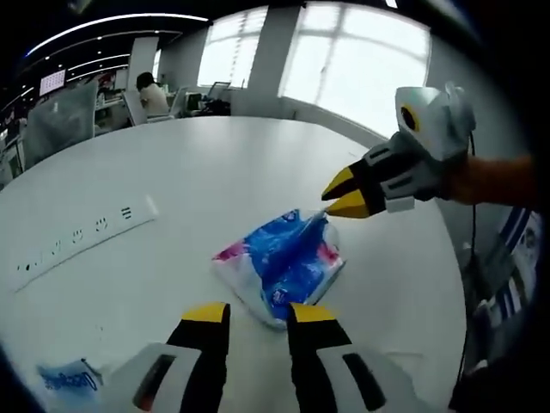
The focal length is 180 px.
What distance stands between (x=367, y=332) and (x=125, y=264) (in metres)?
0.29

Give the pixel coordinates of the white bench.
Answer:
(216,181)

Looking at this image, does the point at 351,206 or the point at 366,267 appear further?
the point at 366,267

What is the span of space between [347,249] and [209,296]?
0.667ft

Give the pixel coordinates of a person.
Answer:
(152, 93)

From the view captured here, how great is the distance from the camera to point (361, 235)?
0.941 feet

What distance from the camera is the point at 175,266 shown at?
178 millimetres

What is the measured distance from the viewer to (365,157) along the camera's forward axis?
0.618 ft

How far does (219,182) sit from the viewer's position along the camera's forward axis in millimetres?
311

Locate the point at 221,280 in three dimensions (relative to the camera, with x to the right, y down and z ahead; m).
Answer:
(-0.050, 0.066, 0.178)

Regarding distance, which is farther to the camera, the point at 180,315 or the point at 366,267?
the point at 366,267

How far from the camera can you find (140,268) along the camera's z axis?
0.536ft

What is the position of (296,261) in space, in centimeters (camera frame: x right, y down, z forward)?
(2.7, 4.3, 17.0)

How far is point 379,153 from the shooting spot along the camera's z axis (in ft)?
0.59

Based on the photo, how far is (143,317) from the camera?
0.414ft

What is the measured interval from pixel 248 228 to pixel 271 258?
98 millimetres

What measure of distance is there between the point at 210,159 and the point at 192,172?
66 millimetres

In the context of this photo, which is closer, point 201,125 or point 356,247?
point 356,247

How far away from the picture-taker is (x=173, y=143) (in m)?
0.42
